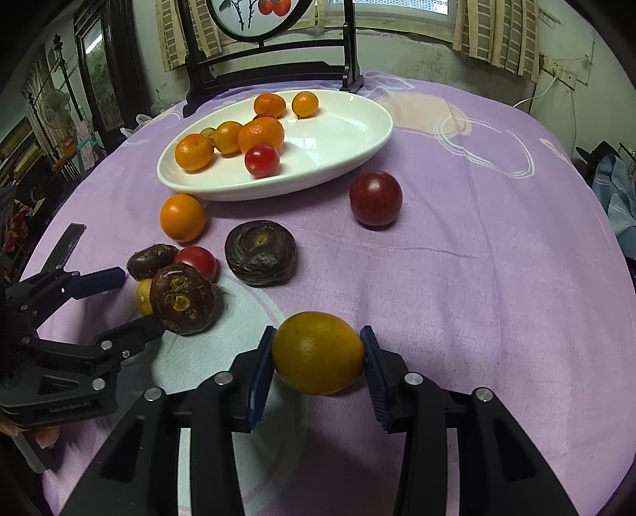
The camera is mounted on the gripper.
Input: i need to know: does the yellow-orange tomato located at (318, 352) go farther from the camera or closer to the camera when it's moved to the white oval plate located at (350, 127)?
Output: Farther
Input: Is the yellow-orange tomato located at (318, 352) too broad to fit between fingers with a 8 cm opening?
Output: Nope
Input: Is the white oval plate located at (350, 127) down or up from the yellow-orange tomato located at (318, 352) as it appears in the image?
Output: Up
